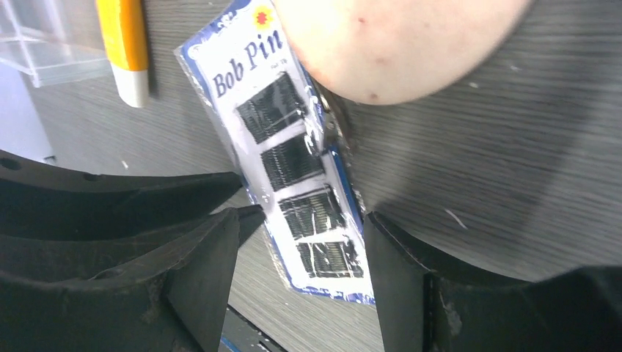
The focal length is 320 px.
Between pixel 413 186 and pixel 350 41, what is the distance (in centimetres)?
6.2

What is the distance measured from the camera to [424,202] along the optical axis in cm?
13.0

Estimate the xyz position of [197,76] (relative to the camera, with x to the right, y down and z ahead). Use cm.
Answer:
(-6.6, -6.2, 19.0)

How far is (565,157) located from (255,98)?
0.132m

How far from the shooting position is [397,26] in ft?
0.322

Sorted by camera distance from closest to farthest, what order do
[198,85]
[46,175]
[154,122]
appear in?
[46,175], [198,85], [154,122]

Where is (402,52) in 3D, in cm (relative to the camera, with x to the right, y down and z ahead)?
(3.0, -4.0, 10.0)

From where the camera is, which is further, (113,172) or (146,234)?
(113,172)

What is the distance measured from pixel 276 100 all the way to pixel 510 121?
0.326ft

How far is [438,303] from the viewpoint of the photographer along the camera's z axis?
0.222ft

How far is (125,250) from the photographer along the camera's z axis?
0.442 ft

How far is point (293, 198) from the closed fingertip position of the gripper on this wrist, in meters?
0.030

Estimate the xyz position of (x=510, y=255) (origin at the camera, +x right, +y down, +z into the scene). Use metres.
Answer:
(0.075, 0.028, 0.115)

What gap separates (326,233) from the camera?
0.173 metres

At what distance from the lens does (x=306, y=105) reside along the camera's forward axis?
0.489 ft

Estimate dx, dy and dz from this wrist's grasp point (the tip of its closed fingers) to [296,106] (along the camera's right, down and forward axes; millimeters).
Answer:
(-2, -53, 3)

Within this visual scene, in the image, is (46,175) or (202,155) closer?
(46,175)

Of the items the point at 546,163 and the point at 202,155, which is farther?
the point at 202,155

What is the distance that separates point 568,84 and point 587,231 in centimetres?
4.6

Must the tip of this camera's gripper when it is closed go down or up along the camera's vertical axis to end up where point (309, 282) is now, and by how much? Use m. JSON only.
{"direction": "down", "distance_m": 0.046}

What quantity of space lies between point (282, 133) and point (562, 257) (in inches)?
4.87

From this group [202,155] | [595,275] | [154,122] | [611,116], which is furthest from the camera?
[154,122]

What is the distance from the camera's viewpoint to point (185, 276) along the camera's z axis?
84 millimetres

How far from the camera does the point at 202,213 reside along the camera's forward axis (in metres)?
0.201

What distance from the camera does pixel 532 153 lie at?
0.324ft

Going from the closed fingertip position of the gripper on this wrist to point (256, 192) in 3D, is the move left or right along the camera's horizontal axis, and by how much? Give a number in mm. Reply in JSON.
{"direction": "left", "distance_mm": 28}
